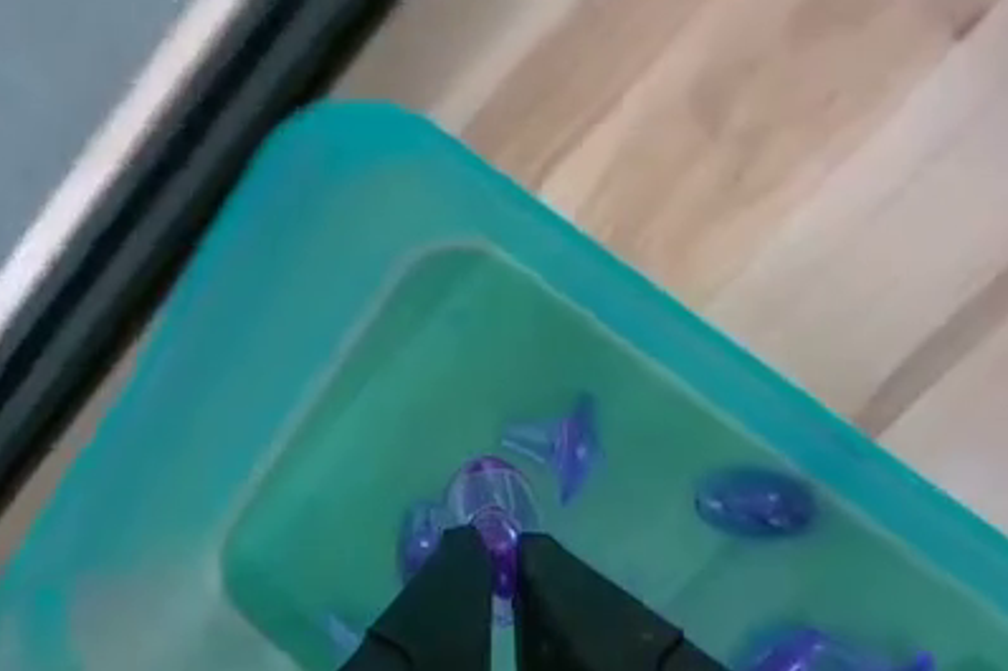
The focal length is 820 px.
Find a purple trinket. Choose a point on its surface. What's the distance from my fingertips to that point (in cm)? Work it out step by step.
Where the fingertips would meet: at (504, 569), depth: about 11.0 cm
Purple trinket: at (756, 502), depth: about 17.4 cm
Forward = object depth - fingertip depth = 17.4 - 11.0 = 6.4 cm
Right of the fingertips: about 5.9 cm
Down from the fingertips: about -0.3 cm
Total distance = sqrt(forward^2 + right^2 + down^2) = sqrt(6.4^2 + 5.9^2 + (-0.3)^2) = 8.7 cm
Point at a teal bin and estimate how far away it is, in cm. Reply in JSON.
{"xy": [401, 315], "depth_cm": 19.0}
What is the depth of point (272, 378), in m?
0.20
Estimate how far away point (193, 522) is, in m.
0.21
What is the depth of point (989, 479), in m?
0.16
